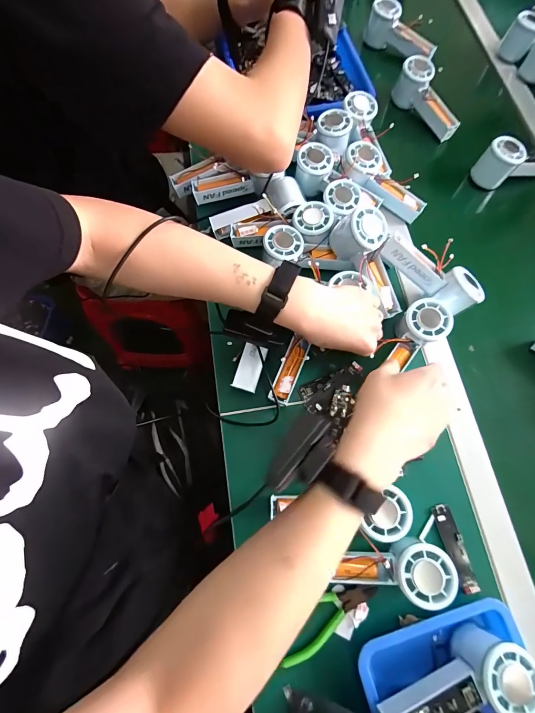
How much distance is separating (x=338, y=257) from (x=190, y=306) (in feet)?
1.582

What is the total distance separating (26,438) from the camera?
28.2 cm

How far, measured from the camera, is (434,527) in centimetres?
39.6

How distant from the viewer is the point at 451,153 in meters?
0.885

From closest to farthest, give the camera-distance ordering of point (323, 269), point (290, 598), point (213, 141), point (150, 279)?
point (290, 598), point (150, 279), point (213, 141), point (323, 269)

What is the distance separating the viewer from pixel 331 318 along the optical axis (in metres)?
0.358

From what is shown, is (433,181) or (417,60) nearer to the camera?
(417,60)

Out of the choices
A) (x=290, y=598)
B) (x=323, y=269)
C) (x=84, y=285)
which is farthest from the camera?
(x=84, y=285)

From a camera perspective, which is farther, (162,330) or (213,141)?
(162,330)

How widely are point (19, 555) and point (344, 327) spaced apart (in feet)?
1.175

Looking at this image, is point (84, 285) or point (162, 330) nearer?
point (84, 285)

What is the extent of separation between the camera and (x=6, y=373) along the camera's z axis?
24.6 centimetres

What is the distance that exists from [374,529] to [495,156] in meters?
0.615

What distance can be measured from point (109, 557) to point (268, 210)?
508 mm

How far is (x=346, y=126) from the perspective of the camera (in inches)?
21.11

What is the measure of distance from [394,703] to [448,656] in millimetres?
79

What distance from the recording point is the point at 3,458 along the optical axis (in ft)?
0.859

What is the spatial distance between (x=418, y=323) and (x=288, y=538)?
0.312 m

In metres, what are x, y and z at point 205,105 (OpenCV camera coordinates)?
(-0.067, -0.270, 0.355)

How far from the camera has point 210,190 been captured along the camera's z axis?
0.526 m

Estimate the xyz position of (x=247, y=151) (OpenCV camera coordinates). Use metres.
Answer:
(-0.025, -0.249, 0.401)

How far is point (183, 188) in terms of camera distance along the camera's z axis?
0.538 meters

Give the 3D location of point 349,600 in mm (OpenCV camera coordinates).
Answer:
(93, 275, 372)
